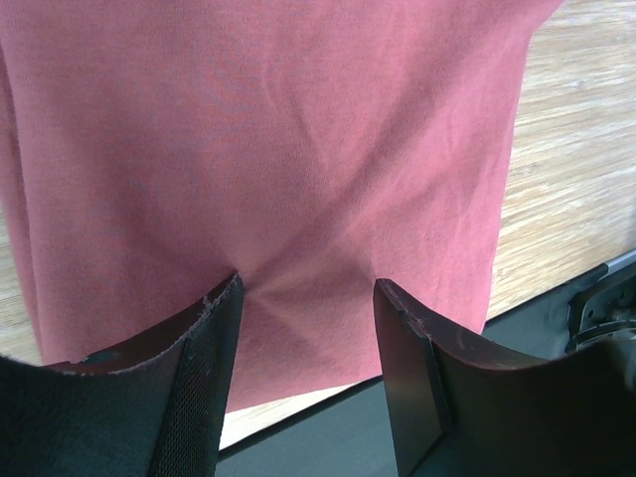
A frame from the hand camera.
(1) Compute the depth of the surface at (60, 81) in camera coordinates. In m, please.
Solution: 0.107 m
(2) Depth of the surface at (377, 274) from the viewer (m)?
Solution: 0.179 m
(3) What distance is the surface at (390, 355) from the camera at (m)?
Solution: 0.124 m
